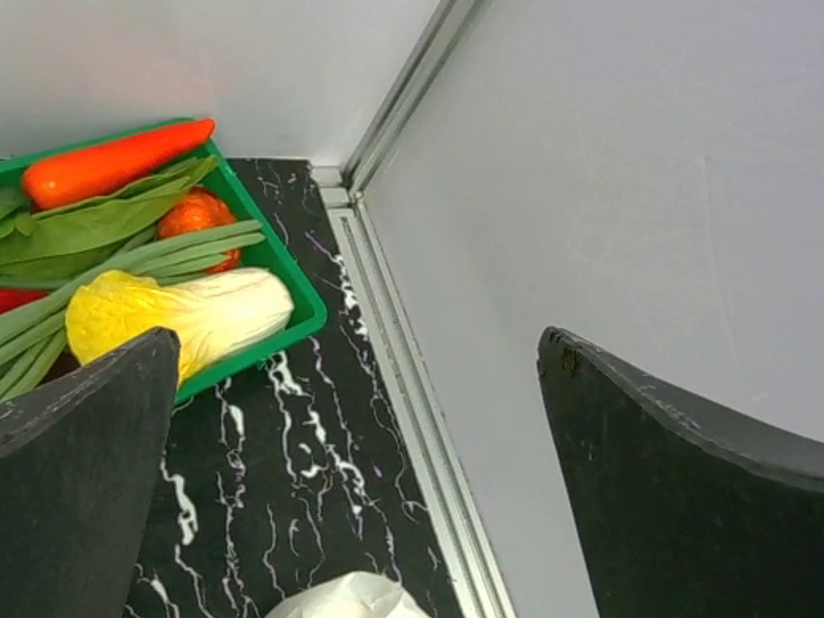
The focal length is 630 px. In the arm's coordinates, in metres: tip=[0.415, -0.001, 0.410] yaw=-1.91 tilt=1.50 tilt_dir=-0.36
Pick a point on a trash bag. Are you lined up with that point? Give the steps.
Trash bag: pixel (352, 609)
Where the gripper would land if it went straight down: (177, 591)
Error right in the picture ≈ 0.100 m
Error up in the picture ≈ -0.019 m
Picture right, in the arm's axes = (cos(yaw), sin(yaw)) = (cos(-1.91), sin(-1.91)) = (-0.333, -0.943)
Picture up, in the arm's axes = (-sin(yaw), cos(yaw)) = (0.943, -0.333)
Move = error right · picture right + error up · picture up = 0.100 · (-0.333, -0.943) + (-0.019) · (0.943, -0.333) = (-0.051, -0.088) m
Target = tip + move = (0.415, -0.001) + (-0.051, -0.088) = (0.364, -0.089) m
Length of the move = √((-0.051)² + (-0.088)²) = 0.102 m
Lined up (within 0.02 m)? 0.102 ≥ 0.02, so no
